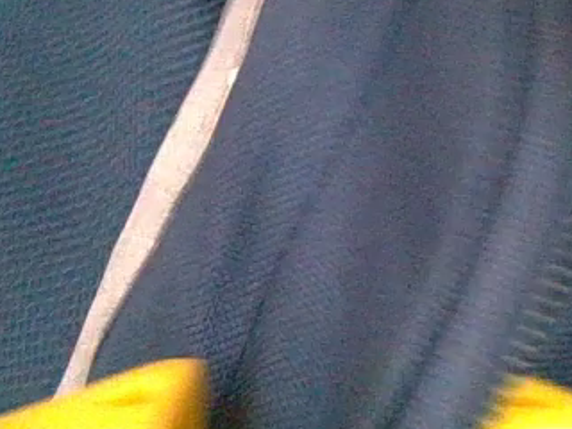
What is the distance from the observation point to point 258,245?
3.81 inches

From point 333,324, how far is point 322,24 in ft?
0.134

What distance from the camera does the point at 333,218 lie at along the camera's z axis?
89 mm

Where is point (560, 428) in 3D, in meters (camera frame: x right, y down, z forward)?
(0.028, 0.022, 0.074)

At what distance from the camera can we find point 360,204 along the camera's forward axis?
0.283 feet

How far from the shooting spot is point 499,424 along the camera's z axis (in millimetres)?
74

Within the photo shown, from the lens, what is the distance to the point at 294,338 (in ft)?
0.293

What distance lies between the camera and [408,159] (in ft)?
0.270

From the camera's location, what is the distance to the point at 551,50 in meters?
0.069

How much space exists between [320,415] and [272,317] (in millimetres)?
15

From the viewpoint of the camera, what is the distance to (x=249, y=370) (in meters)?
0.093

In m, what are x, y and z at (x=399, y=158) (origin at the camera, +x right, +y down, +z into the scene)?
(0.014, -0.007, 0.083)

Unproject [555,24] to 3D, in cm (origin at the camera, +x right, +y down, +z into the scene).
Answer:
(2.8, -1.9, 7.0)

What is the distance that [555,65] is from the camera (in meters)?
0.068
